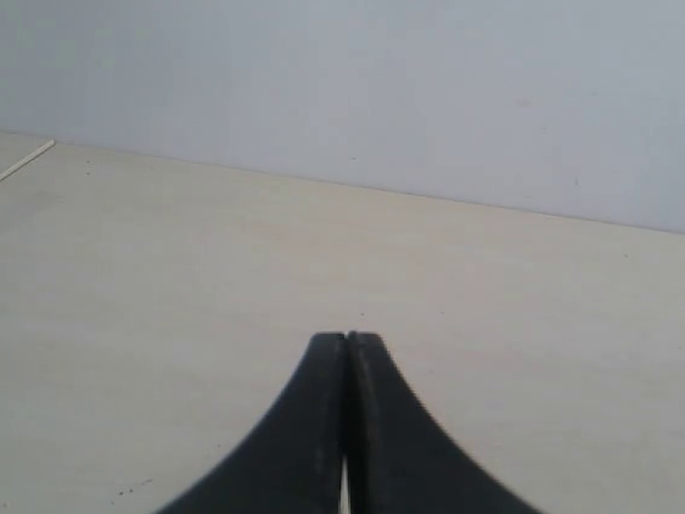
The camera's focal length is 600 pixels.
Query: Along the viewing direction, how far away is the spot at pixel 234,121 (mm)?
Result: About 672 millimetres.
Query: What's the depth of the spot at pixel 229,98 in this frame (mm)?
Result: About 658 millimetres.
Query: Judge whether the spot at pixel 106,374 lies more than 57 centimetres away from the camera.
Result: No.
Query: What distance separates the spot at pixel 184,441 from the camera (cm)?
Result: About 36.2 centimetres.
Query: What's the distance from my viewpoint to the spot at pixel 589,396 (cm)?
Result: About 43.5 centimetres.
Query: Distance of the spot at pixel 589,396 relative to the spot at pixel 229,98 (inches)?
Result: About 18.3 inches.
